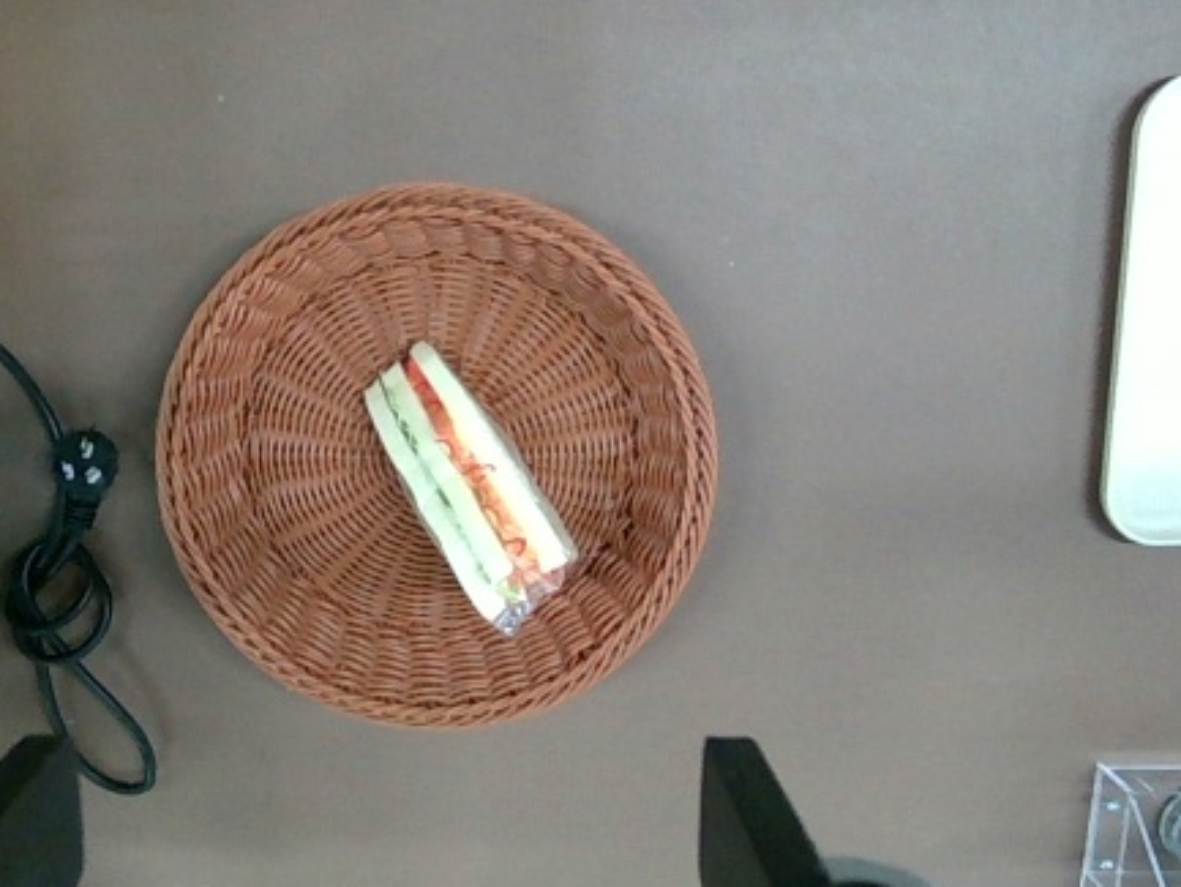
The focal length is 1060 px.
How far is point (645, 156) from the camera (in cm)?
57.5
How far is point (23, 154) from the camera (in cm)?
57.3
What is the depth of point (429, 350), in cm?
55.2
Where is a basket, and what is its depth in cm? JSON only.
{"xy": [304, 549], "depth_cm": 60.4}
